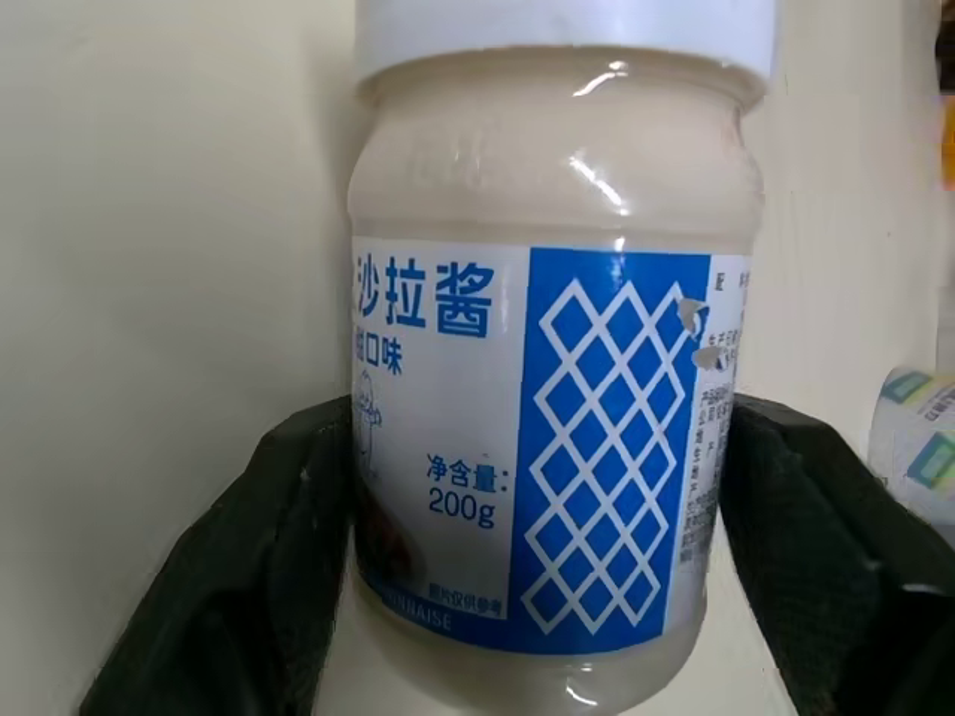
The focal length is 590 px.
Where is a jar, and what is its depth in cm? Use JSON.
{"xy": [555, 202], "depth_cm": 6.0}
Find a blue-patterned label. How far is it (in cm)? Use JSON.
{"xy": [542, 391], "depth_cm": 6.4}
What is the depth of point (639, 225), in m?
0.06
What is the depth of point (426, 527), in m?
0.07
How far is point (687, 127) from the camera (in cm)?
6.5
